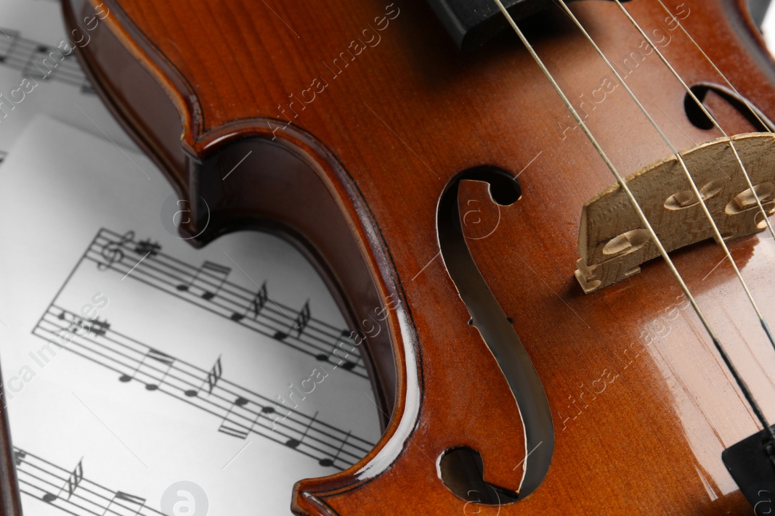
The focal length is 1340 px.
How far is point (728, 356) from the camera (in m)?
0.220
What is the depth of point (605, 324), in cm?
22.5
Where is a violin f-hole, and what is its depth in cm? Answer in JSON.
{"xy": [494, 316], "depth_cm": 22.9}
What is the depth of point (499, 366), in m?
0.224
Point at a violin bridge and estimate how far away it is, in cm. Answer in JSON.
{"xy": [680, 205], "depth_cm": 22.2}
